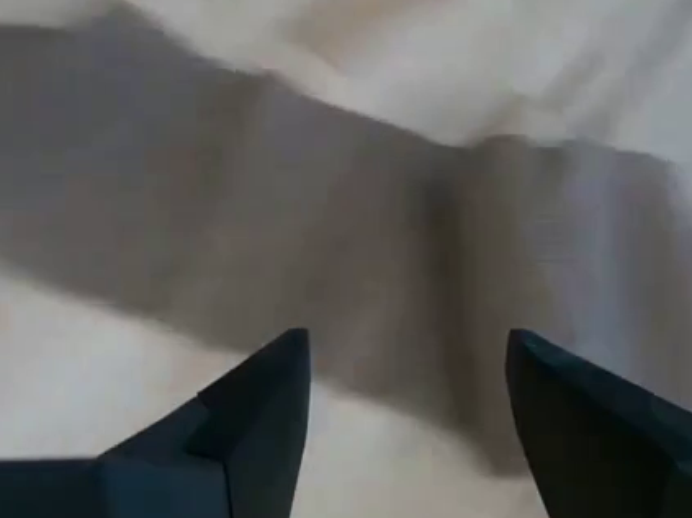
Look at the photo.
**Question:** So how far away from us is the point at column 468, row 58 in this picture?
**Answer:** 0.218m from the camera.

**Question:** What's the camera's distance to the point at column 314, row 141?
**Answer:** Close to 0.198m.

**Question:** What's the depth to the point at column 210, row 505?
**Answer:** The point at column 210, row 505 sits about 0.055m away.

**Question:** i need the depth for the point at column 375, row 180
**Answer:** I'd say 0.194m.

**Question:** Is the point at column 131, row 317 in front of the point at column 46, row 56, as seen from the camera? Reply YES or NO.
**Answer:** YES

